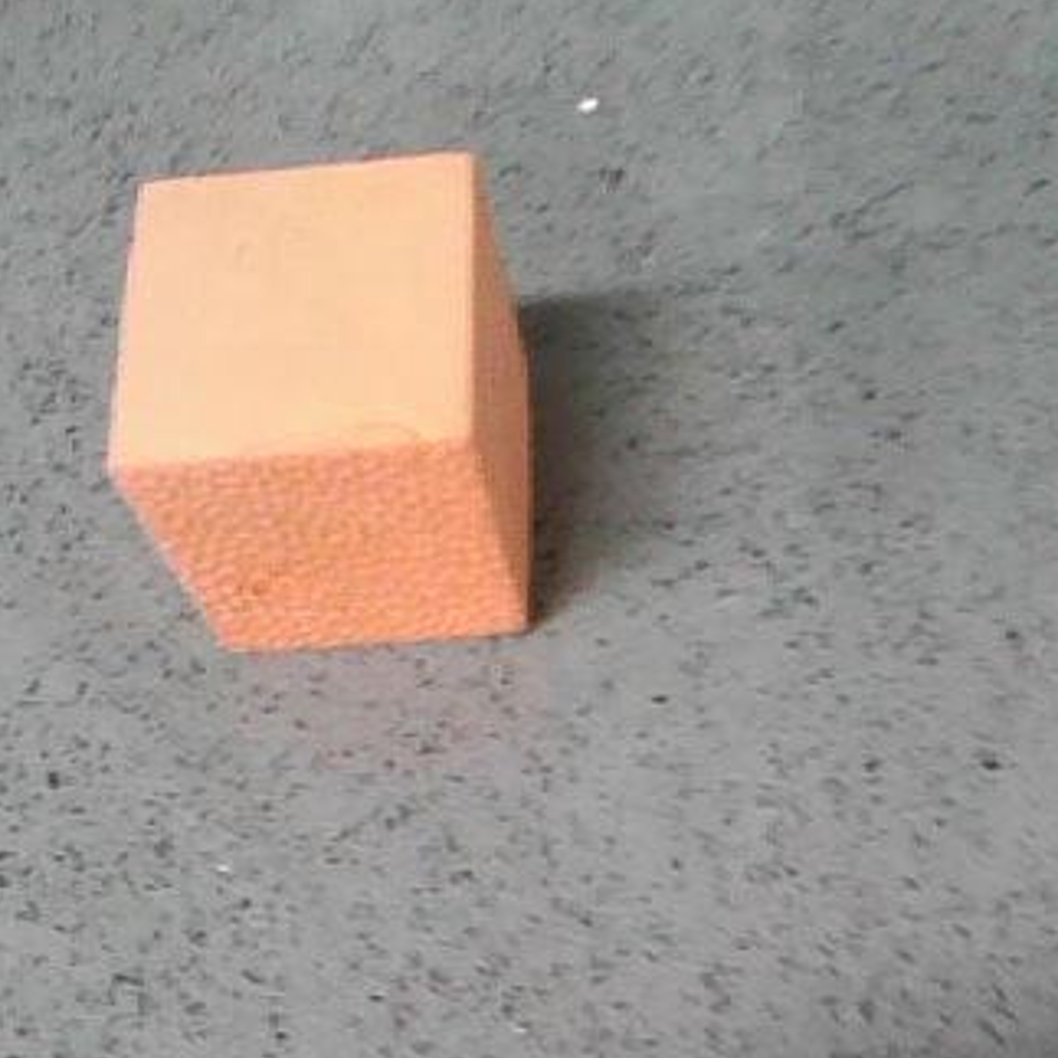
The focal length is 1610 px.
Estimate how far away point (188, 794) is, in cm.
30.0
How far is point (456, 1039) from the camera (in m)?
0.273
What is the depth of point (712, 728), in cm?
29.5
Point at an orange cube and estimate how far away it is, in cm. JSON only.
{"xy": [322, 407], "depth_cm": 25.9}
